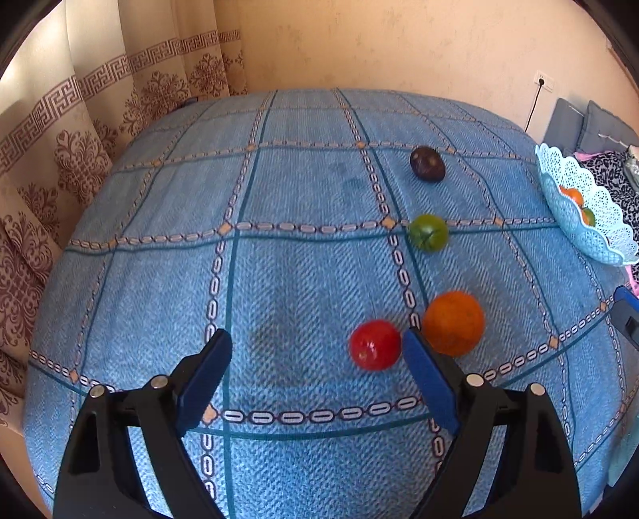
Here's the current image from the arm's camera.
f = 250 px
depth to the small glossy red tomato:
0.116 m.
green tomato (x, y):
428,232
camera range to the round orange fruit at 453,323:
0.114 m.
